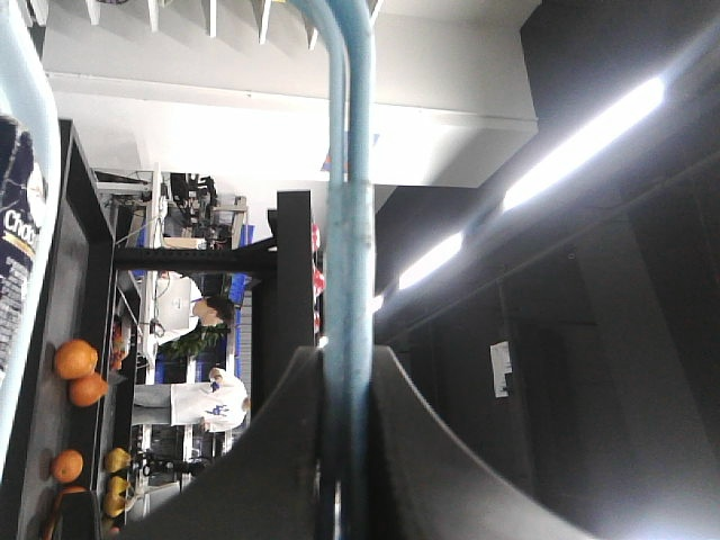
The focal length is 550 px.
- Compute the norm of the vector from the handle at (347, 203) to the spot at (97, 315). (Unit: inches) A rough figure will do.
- 69 in
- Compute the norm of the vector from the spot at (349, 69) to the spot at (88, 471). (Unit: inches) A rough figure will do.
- 67 in
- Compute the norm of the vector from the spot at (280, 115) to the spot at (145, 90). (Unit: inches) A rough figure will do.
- 30 in
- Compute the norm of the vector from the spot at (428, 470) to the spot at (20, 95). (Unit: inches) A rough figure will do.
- 12 in
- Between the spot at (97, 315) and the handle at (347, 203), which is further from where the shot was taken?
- the spot at (97, 315)
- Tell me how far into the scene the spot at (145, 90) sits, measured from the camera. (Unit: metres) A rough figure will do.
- 3.13 m
